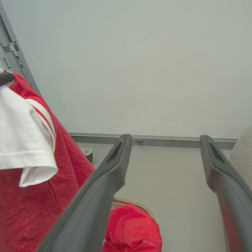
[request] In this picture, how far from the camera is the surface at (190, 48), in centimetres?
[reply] ~52.8 cm
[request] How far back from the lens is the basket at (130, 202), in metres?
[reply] ~0.442 m
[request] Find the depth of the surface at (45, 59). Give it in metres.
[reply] ~0.725 m
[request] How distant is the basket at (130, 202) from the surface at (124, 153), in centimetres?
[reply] ~39.0 cm
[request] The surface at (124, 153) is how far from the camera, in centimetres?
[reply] ~9.7 cm
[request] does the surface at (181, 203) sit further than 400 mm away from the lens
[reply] yes
